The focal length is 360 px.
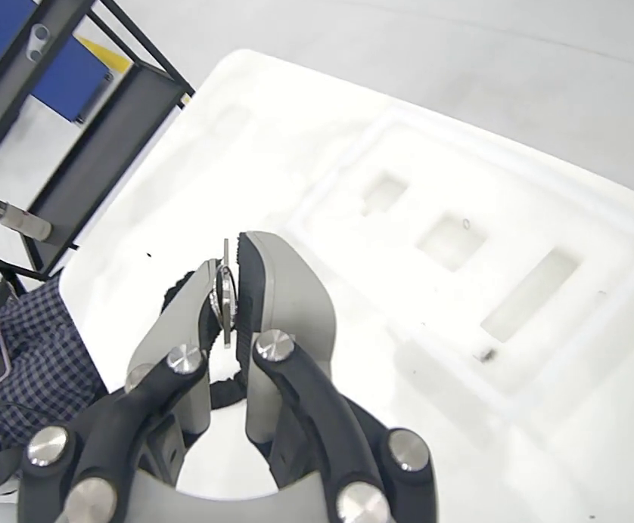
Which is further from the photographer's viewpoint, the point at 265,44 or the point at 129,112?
the point at 265,44

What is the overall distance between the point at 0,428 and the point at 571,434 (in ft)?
3.012

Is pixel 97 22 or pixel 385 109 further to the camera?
pixel 97 22

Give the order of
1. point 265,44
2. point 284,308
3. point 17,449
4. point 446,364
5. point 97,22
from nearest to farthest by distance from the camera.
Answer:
point 284,308 < point 446,364 < point 17,449 < point 97,22 < point 265,44

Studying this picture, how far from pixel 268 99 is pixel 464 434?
53.3 cm

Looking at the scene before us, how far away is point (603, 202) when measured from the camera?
1.197ft

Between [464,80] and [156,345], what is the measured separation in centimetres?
129.5

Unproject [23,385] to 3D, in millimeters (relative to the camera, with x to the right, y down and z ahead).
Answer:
(-593, 257, 622)

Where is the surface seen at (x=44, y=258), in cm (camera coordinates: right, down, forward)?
(-90.4, -0.9, 104.1)

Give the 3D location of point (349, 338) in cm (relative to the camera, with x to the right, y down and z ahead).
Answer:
(3.5, 8.8, 42.8)

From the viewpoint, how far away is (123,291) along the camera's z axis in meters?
0.571

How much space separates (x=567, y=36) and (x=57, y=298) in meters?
1.525

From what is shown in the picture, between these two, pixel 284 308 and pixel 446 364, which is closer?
pixel 284 308

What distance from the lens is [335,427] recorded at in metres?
0.072

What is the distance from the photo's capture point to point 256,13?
160.4 cm

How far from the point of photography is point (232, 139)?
0.589 m

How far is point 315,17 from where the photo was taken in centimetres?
145.3

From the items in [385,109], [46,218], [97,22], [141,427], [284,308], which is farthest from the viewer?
[46,218]

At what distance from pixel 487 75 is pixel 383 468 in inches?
51.17

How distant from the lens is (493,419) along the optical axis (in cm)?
36.3

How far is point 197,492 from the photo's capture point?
0.424m

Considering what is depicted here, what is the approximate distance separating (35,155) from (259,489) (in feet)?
8.723

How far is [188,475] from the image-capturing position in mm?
434
